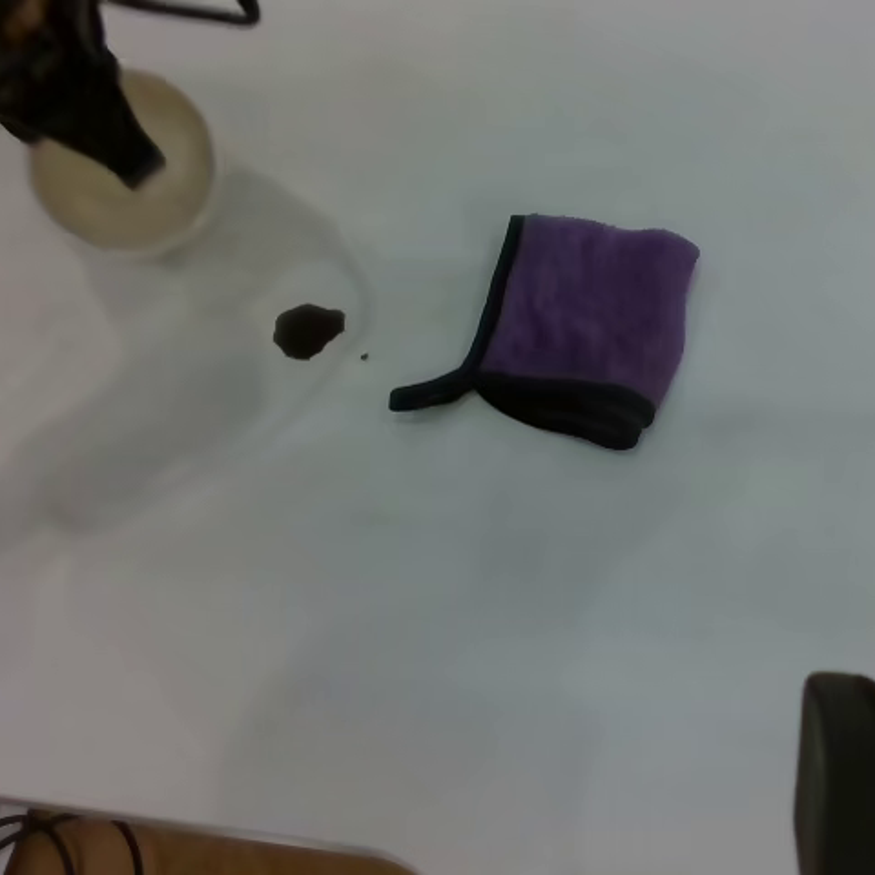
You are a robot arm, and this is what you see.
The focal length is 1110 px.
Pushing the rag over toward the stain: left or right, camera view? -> left
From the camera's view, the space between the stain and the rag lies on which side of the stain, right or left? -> right
